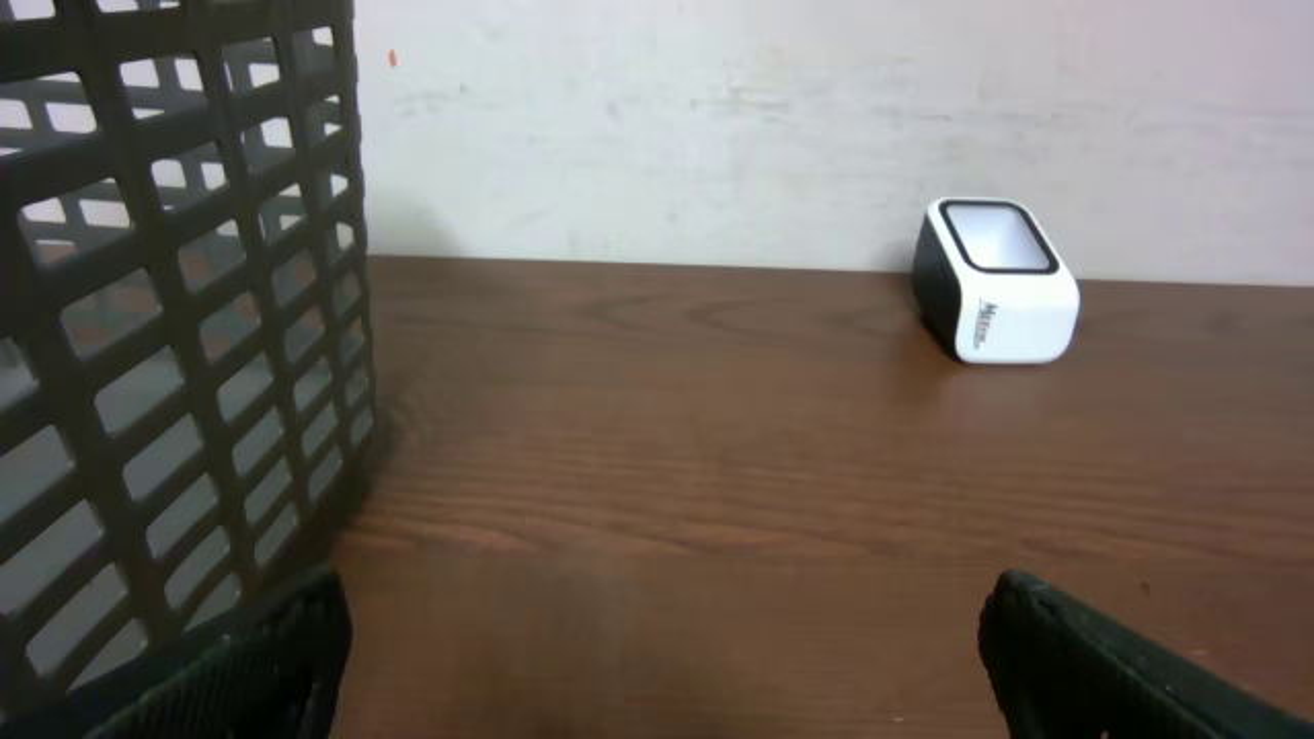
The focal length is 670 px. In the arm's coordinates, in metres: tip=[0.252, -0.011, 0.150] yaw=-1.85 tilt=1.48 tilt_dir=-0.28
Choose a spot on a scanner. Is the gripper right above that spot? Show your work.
Scanner: at (994, 278)
Going straight down, the gripper lands: below the image
Error right in the image ≈ 0.228 m
Error up in the image ≈ 0.349 m
Image right, in the arm's axes = (cos(yaw), sin(yaw)) = (cos(-1.85), sin(-1.85)) = (-0.276, -0.961)
Image up, in the arm's axes = (-sin(yaw), cos(yaw)) = (0.961, -0.276)
Move = error right * image right + error up * image up = 0.228 * (-0.276, -0.961) + 0.349 * (0.961, -0.276) = (0.272, -0.315) m
Target = tip + move = (0.252, -0.011) + (0.272, -0.315) = (0.524, -0.326) m
Length of the move = sqrt(0.272^2 + (-0.315)^2) = 0.416 m
Lined up (within 0.02 m)? 0.416 >= 0.02, so no
